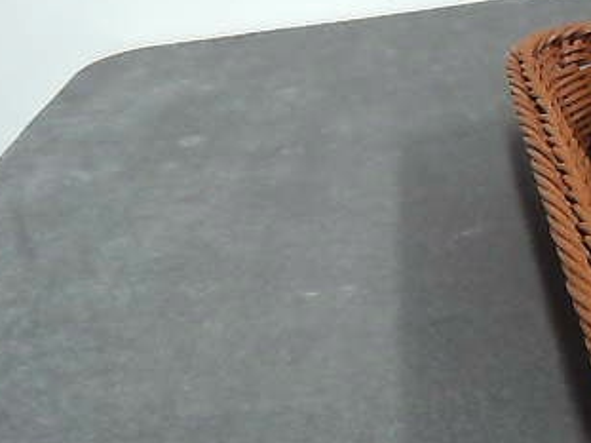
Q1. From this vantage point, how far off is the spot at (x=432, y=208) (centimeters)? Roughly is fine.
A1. 42 centimeters, roughly.

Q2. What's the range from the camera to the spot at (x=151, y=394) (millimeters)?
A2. 337 millimeters.

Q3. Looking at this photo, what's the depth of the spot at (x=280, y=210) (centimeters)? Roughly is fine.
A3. It's 45 centimeters away.

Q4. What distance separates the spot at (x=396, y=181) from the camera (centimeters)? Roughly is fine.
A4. Somewhere near 46 centimeters.

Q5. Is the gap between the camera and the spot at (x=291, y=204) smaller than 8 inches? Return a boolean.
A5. false

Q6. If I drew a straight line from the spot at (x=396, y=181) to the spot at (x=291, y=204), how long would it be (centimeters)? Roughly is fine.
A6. Close to 6 centimeters.

